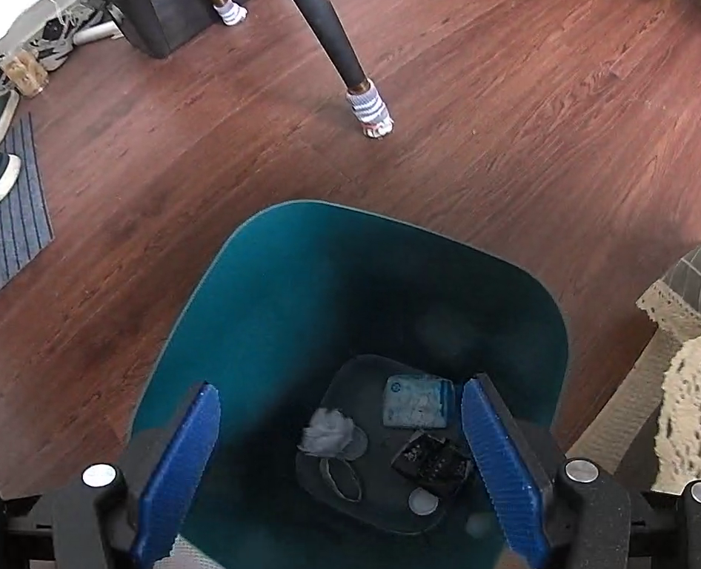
[request] Which of the surface at [661, 124] and the surface at [580, 315] is the camera farther from?
a) the surface at [580, 315]
b) the surface at [661, 124]
[reply] b
[request] Compared to the surface at [266, 479], how much farther from the lens is the surface at [304, 414]?
a) 161 mm
b) 78 mm
c) 333 mm
[reply] b
[request] How far away does the surface at [125, 126] sit from the point where this was shot?
a) 487 mm
b) 810 mm
[reply] b
